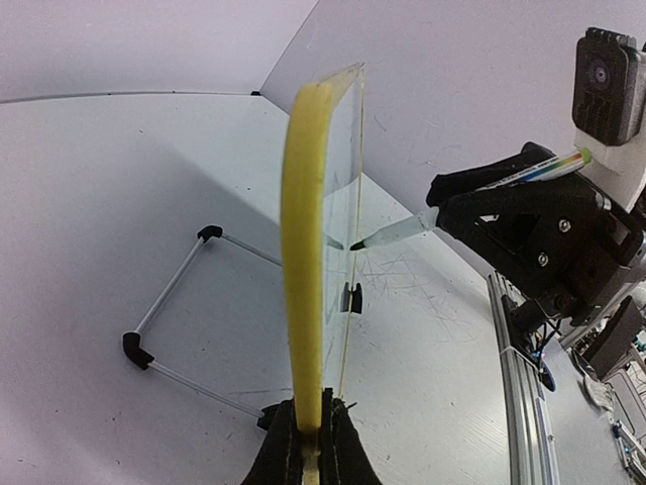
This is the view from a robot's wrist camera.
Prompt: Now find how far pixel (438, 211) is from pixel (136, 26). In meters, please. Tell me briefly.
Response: As the crow flies, pixel (136, 26) to pixel (438, 211) is 0.493 meters.

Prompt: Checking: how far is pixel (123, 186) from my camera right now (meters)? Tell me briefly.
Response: Pixel (123, 186) is at a depth of 0.301 meters.

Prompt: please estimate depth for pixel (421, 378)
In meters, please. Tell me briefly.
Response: Pixel (421, 378) has a depth from the camera of 0.341 meters.

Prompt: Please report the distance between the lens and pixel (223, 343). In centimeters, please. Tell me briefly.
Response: From the lens, pixel (223, 343) is about 24.3 centimeters away.

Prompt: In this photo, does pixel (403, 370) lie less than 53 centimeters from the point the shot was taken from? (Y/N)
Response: Y.

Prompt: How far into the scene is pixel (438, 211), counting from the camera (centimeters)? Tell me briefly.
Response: The distance from the camera to pixel (438, 211) is 15.3 centimeters.

